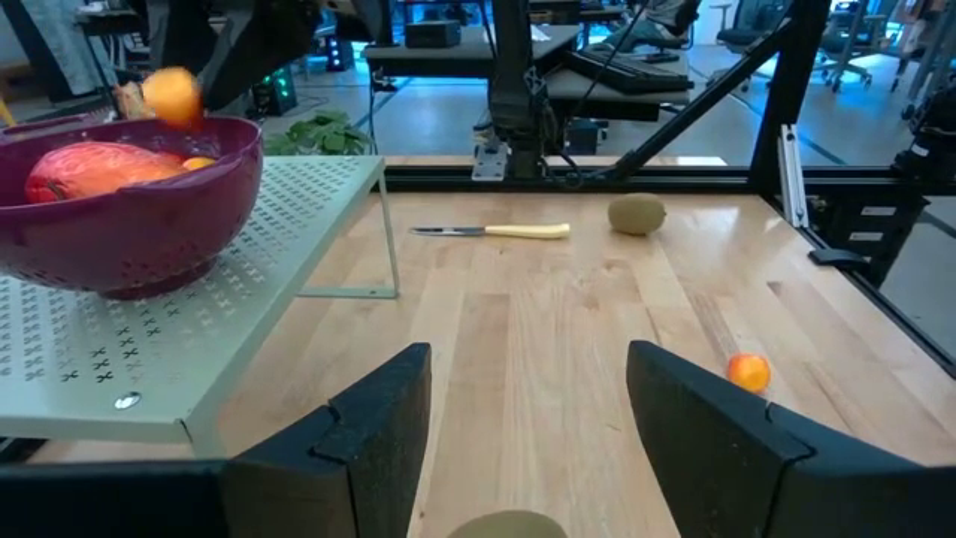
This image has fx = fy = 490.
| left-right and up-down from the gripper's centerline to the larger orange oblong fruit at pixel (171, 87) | left 187 mm, then up 62 mm |
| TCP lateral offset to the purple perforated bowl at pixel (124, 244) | left 168 mm |
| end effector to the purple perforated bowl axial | 106 mm |
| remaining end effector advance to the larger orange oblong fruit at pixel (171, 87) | 193 mm |
